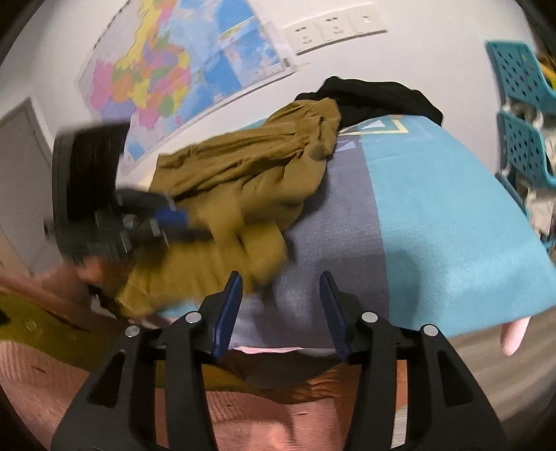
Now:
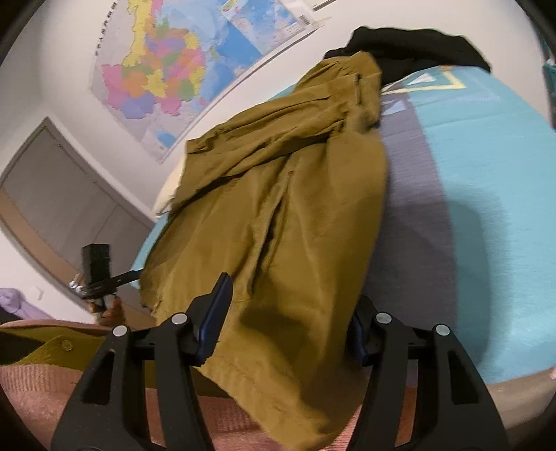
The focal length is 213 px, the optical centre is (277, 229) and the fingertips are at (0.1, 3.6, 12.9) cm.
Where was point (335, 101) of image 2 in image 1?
[299, 135]
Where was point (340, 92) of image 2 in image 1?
[305, 130]
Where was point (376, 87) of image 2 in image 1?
[335, 129]
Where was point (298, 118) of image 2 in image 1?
[266, 147]
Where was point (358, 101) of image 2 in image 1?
[318, 136]
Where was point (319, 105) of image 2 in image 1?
[285, 138]
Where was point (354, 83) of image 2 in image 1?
[317, 124]
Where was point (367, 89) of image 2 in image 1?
[327, 130]
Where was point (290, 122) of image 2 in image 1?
[259, 150]
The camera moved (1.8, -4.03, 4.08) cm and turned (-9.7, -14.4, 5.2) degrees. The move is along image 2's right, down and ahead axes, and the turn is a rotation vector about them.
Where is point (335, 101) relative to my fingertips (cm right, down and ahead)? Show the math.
Same point in image 1: (299, 135)
Lens distortion: too large to triangulate
Depth: about 23.0 cm
Right of the camera: about 7.4 cm
Down from the camera: about -16.4 cm
From the fingertips = (right, down, depth) - fingertips = (7.4, -16.4, 23.0) - (0.1, 3.6, 12.9) = (7.3, -20.0, 10.1) cm
Between the fingers? no
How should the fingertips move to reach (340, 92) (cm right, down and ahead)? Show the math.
Same point in image 1: (305, 130)
Lens distortion: too large to triangulate
Depth: about 23.0 cm
Right of the camera: about 8.3 cm
Down from the camera: about -18.0 cm
From the fingertips = (right, down, depth) - fingertips = (8.3, -18.0, 23.0) - (0.1, 3.6, 12.9) = (8.2, -21.6, 10.1) cm
Between the fingers? no
